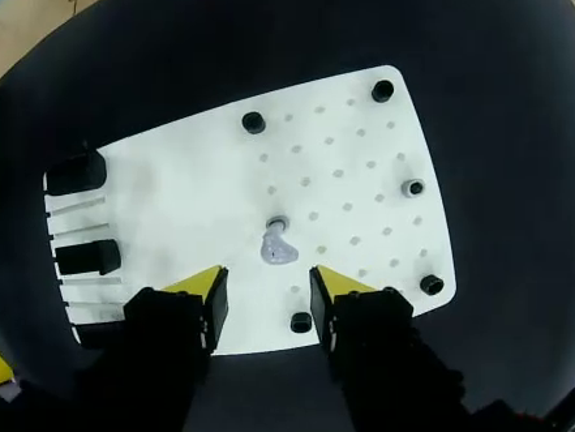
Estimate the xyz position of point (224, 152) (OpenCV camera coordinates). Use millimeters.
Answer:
(-38, -38, 159)

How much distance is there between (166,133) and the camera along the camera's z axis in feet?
0.533

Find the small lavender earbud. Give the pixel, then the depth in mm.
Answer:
[277,247], 127 mm

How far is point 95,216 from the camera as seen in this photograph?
0.552 ft

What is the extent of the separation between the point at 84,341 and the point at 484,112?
0.333 m

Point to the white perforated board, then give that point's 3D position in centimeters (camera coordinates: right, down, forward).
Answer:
(335, 154), at (2.8, -3.5, 15.4)

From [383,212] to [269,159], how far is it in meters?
0.073

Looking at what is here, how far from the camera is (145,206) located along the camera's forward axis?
0.540 ft

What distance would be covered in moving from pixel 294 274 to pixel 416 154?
101mm

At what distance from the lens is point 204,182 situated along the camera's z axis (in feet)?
0.528

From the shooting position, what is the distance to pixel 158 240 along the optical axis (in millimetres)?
164

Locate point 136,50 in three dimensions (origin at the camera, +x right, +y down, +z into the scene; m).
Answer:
(-0.124, -0.130, 0.170)

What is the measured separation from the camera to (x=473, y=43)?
14.6cm

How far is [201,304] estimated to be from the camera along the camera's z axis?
0.265 ft

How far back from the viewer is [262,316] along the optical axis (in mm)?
161

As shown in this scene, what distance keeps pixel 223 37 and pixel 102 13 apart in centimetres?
15.9
